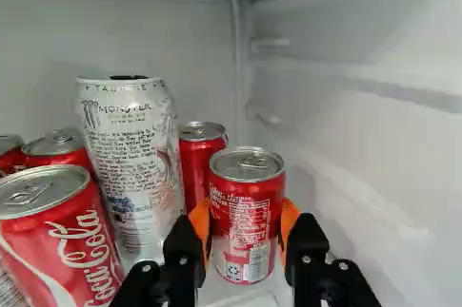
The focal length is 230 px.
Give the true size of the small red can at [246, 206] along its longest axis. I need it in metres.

0.109

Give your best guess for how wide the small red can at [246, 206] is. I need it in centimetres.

5.0

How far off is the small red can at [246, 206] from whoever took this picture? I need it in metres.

0.148

